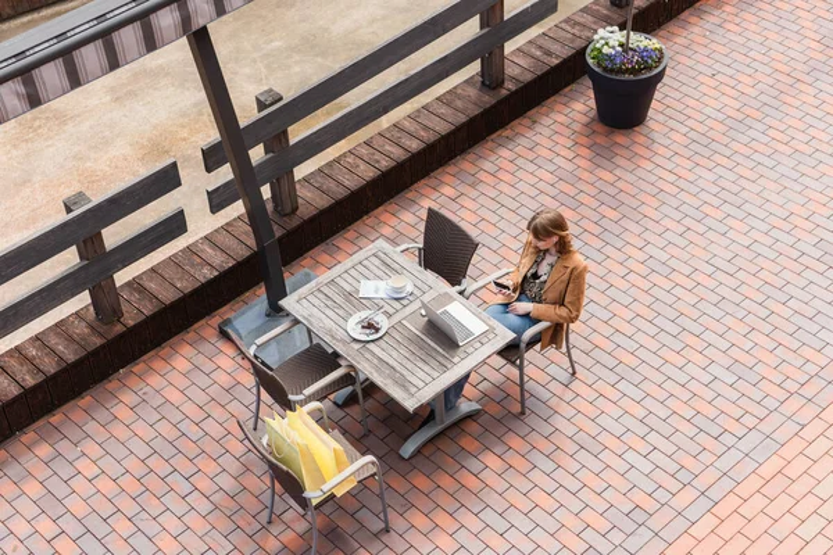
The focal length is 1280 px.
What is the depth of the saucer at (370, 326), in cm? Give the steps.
Opposite edges: (345, 326), (389, 326)
True size ≈ 26.7 cm
Apparent size = 389 − 345 = 44 px
Depth = focal length × true size / apparent size = 1280 × 26.7 / 44 = 776.7 cm
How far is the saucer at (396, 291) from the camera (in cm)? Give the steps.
Opposite edges: (385, 290), (412, 290)
True size ≈ 17.6 cm
Apparent size = 412 − 385 = 27 px
Depth = focal length × true size / apparent size = 1280 × 17.6 / 27 = 834.4 cm
